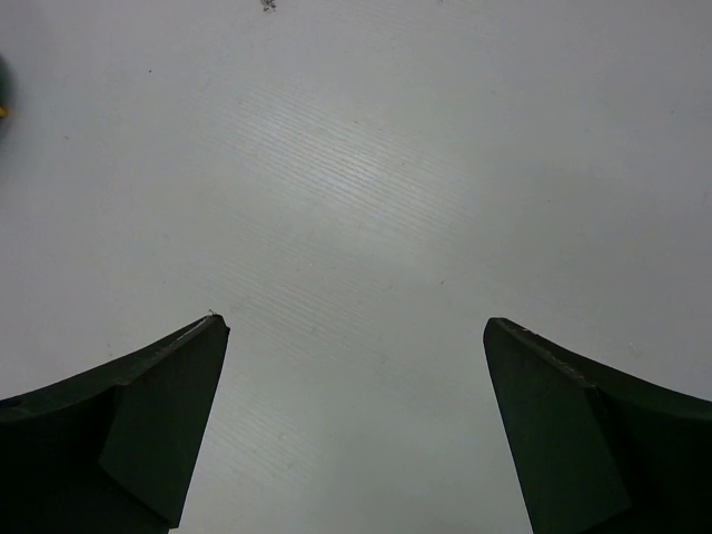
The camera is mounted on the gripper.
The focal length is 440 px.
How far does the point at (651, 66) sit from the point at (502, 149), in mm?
About 112 mm apart.

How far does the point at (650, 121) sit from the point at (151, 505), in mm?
About 345 mm apart.

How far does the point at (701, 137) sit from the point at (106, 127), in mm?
About 449 mm apart.

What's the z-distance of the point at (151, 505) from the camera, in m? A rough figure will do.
The camera is 0.10 m from the point at (151, 505).

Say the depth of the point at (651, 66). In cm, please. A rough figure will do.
Somewhere near 29 cm.

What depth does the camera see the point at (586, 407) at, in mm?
That's 82 mm.

